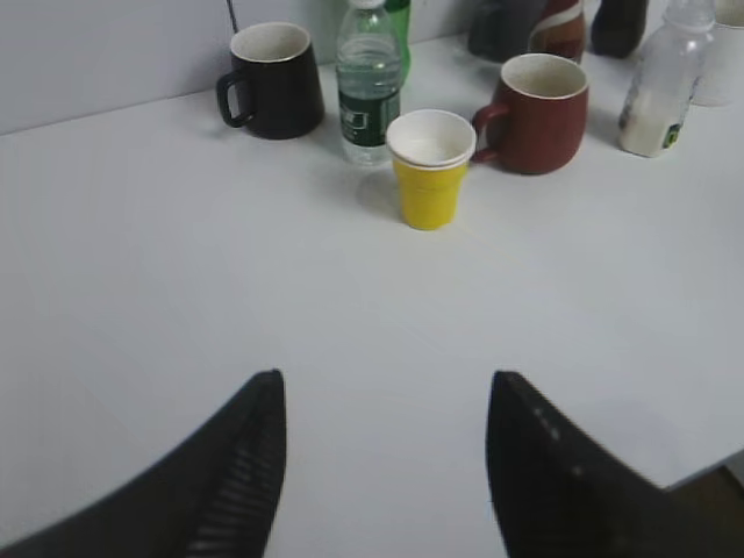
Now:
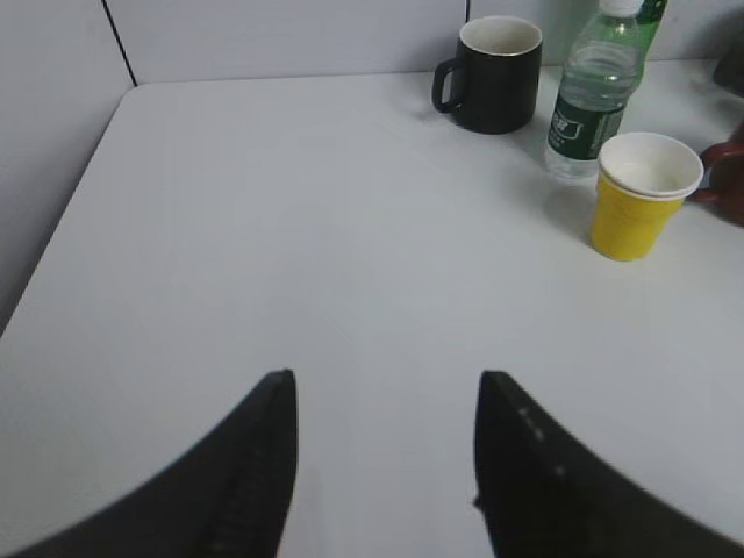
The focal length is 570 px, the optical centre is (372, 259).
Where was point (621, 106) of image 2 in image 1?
[395, 90]
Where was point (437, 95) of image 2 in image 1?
[226, 112]
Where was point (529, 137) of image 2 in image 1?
[326, 135]
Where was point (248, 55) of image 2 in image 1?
[4, 108]
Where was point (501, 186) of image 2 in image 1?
[311, 186]
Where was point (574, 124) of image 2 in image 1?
[360, 115]
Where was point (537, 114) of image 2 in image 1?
[327, 111]
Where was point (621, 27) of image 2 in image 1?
[373, 17]
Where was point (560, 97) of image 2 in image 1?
[341, 91]
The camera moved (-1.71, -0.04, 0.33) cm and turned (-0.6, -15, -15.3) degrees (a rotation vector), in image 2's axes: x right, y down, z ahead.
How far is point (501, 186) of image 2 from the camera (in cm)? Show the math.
In image 1: (311, 186)
Lens distortion: small
Without the rotation = (311, 186) rotated by (0.6, 15, 15.3) degrees = (482, 186)
Disparity in x = 482 − 501 = -19 px
Pixels from centre = 482 − 372 = 110 px
Depth = (focal length × move right − pixels from centre × move ahead) / disparity = (570 × (-1.71) − 110 × 0.33) / (-19) = (-974.7 − 36.3) / (-19) = -1011 / (-19) = 53.2 cm
